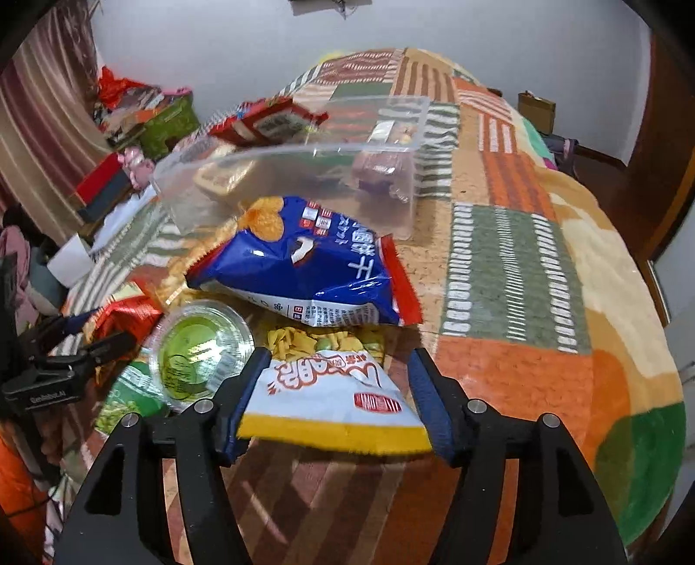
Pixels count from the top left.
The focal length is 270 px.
What's the range from the camera to the red packet near x=265, y=121, in centimeters? Roughly is fine. Return JSON.
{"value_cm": 19}
Camera-to-point x=214, y=296 range, in centimeters? Roughly is fine. Return JSON.
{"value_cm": 12}
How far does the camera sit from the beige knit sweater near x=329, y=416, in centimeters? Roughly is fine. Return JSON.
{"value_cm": null}
Give a pixel on a blue chip bag, and its distance along the optical axis in centimeters. Return JSON.
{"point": [303, 270], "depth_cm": 11}
Q: distance between point x=275, y=224 and the green jelly cup near x=200, y=347, in centimeters? Roughly is fine. Return JSON.
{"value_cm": 7}
Where in the image do you see the blanket, and how far from the camera (in centimeters)? Return JSON.
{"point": [513, 270], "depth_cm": 15}
